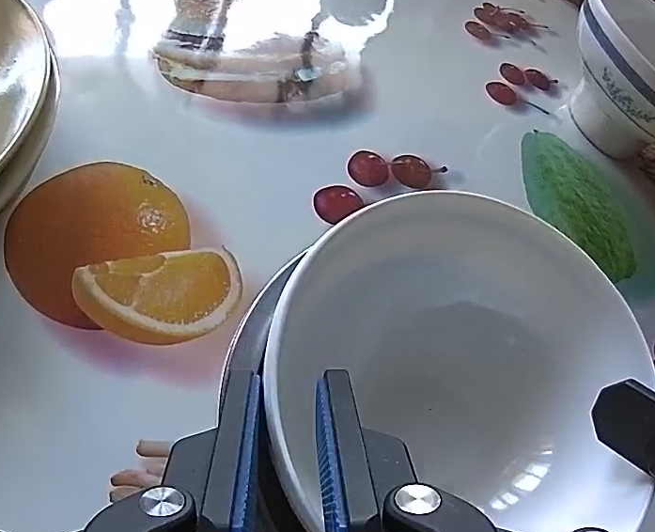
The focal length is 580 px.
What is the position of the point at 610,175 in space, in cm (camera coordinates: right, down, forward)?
(16.4, -5.0, 30.2)

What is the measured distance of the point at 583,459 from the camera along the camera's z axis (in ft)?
0.48

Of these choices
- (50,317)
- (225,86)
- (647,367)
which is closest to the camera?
(647,367)

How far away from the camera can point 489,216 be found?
15.8 cm

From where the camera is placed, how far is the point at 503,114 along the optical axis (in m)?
0.29

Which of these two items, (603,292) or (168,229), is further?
(168,229)

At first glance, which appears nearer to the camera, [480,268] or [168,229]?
[480,268]

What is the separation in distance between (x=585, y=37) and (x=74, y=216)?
263 millimetres

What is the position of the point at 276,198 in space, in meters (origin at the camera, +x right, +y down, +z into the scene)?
(-0.019, -0.025, 0.216)

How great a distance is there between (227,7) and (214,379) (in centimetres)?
18.9

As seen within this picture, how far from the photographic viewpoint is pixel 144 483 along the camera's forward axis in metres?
0.15

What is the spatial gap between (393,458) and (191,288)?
0.11m

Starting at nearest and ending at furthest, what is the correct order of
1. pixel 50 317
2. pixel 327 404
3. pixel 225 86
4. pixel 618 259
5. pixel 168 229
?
pixel 327 404 → pixel 50 317 → pixel 168 229 → pixel 225 86 → pixel 618 259

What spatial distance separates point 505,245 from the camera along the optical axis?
16.0 cm

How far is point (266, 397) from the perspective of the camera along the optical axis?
116 millimetres

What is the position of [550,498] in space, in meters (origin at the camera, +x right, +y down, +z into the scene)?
(0.064, 0.066, 0.146)

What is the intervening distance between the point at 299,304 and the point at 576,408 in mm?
90

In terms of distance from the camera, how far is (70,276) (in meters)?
0.17

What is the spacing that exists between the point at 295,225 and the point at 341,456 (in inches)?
5.13

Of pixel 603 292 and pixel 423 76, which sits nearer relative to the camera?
pixel 603 292

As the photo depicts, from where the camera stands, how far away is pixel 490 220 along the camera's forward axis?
15.8cm

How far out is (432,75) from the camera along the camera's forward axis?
289 millimetres

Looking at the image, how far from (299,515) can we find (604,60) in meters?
0.26
